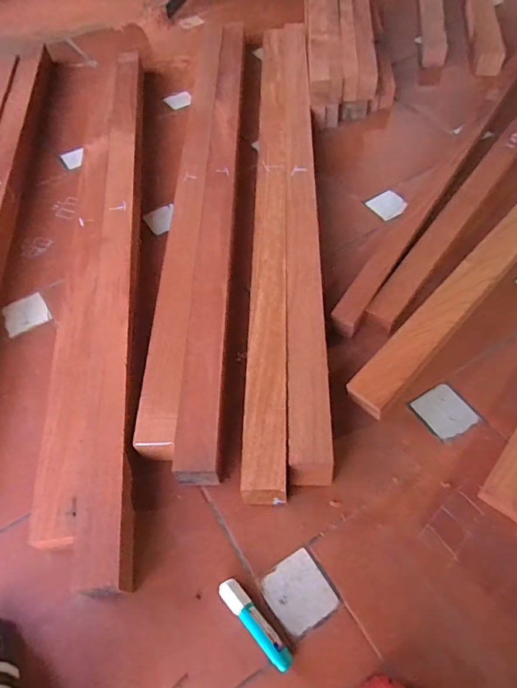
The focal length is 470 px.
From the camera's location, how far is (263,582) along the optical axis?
1.816ft

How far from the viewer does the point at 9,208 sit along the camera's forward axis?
2.984 ft

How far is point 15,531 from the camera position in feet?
1.999

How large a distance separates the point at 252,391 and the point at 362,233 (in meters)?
0.410

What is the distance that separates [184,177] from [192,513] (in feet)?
2.040

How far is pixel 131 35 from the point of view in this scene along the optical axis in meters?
1.363

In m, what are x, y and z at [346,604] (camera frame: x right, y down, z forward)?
(0.100, 0.297, 0.537)

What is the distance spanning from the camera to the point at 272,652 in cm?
50.1

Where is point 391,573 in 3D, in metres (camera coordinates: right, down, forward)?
(0.155, 0.269, 0.551)

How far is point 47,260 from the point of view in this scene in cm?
89.6

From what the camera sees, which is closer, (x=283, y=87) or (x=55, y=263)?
(x=55, y=263)

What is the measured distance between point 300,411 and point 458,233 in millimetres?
435

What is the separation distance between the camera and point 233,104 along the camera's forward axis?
1.039 m

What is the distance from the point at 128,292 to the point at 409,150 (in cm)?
65.9

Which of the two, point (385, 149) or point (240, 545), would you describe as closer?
point (240, 545)

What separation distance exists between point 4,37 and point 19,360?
47.05 inches

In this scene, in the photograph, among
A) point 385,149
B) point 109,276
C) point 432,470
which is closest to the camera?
point 432,470

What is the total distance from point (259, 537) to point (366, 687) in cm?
18.5

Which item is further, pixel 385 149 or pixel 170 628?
pixel 385 149

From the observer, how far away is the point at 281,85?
106.3cm

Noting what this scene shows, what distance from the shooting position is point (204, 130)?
989mm

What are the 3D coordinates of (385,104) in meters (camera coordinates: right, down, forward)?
(0.288, -0.544, 1.068)

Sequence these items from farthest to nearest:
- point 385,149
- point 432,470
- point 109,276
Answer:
1. point 385,149
2. point 109,276
3. point 432,470
